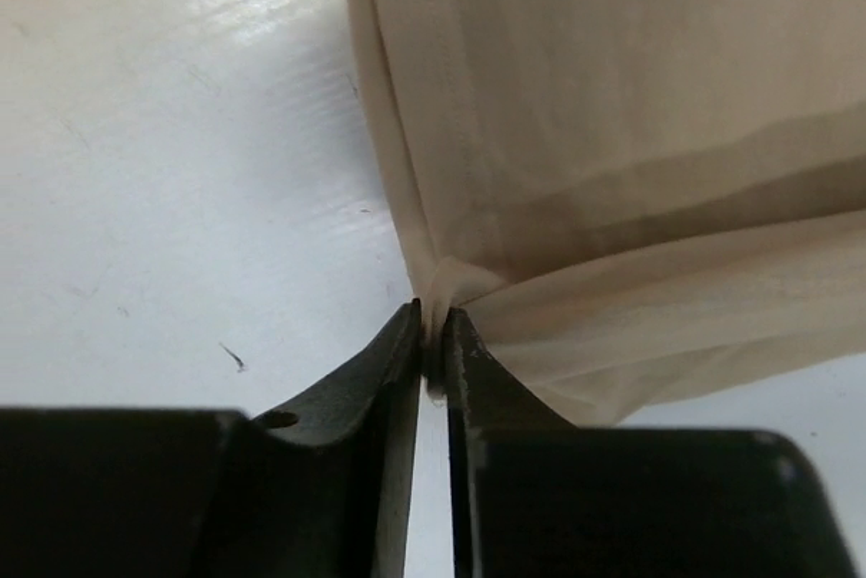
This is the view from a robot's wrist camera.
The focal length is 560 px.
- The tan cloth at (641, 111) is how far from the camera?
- about 164 mm
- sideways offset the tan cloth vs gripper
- 59 mm right
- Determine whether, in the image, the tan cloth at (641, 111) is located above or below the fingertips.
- above
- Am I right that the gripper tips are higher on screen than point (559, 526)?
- yes
